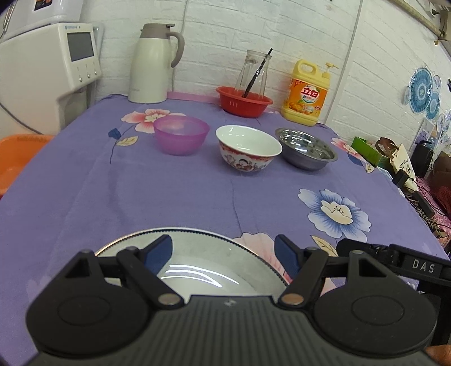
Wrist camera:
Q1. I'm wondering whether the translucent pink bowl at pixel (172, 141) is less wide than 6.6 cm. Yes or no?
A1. no

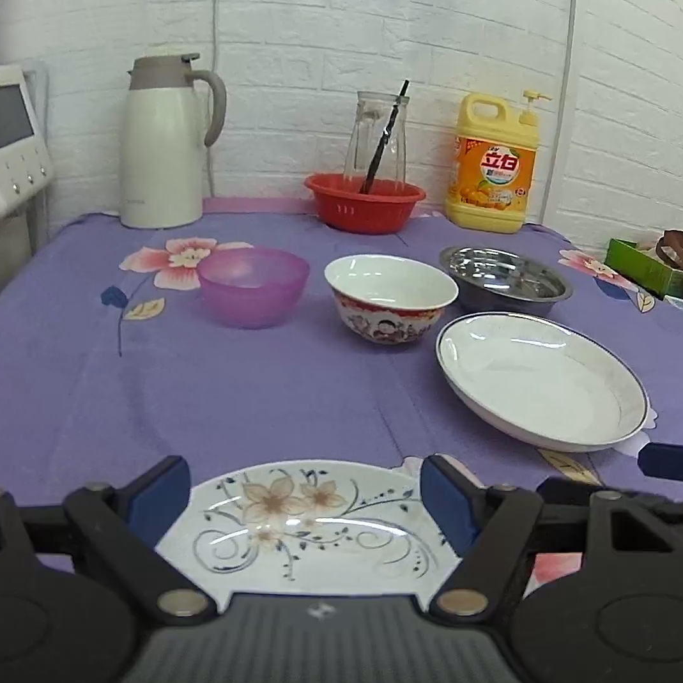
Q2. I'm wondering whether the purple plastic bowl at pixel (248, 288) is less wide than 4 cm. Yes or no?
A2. no

